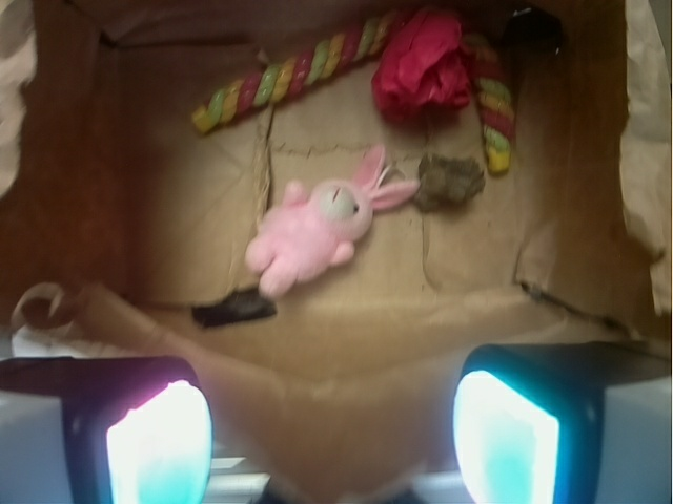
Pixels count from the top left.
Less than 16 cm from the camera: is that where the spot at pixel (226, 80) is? no
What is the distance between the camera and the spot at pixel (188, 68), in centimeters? 20.1 cm
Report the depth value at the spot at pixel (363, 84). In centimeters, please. 20.5 cm
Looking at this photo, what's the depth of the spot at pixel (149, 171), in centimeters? 20.7 cm
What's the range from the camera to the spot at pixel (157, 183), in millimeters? 208 mm
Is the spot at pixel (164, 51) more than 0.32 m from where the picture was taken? no
